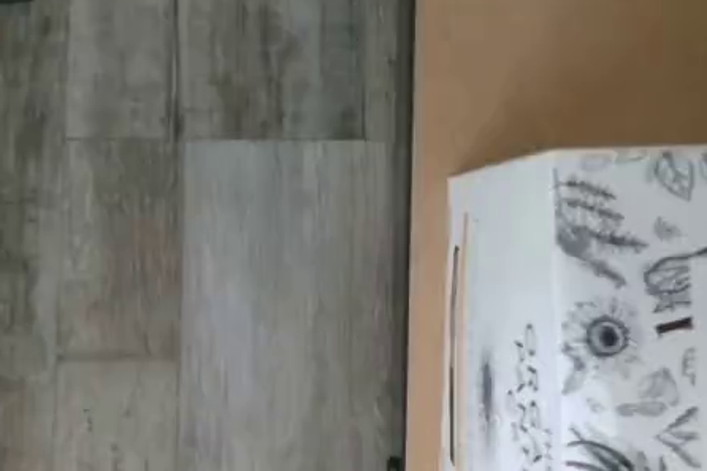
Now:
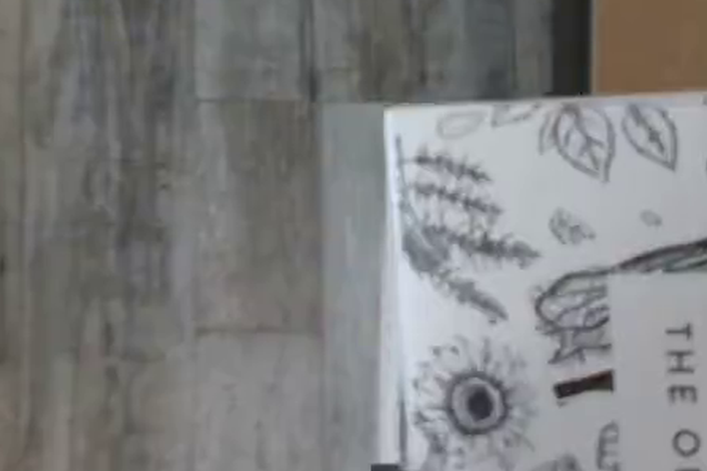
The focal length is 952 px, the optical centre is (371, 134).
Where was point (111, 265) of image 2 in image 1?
out of view
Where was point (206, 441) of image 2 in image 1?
[65, 464]
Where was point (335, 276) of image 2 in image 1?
[193, 305]
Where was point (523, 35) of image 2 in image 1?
[373, 81]
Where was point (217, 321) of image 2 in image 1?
[80, 347]
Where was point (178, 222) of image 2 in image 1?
[44, 253]
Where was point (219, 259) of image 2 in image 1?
[83, 288]
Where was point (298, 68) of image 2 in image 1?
[164, 109]
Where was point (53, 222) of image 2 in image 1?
out of view
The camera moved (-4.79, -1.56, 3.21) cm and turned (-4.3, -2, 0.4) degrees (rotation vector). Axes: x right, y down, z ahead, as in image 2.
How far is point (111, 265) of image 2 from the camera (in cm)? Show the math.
Same point in image 1: out of view, so can't triangulate
Estimated depth ≈ 40.0 cm
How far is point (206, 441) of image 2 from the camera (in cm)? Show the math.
Same point in image 1: (65, 464)
Lens distortion: small
Corrected for the turn = (65, 464) rotated by (4.3, 2, -0.4) degrees = (110, 385)
Parallax in x = 110 - 206 = -96 px
Pixels from centre = 110 - 371 = -261 px
Depth = (focal length × move right - pixels from centre × move ahead) / parallax = (952 × (-4.79) - (-261) × 3.21) / (-96) = (-4560.08 - (-837.81)) / (-96) = -3722.27 / (-96) = 38.8 cm
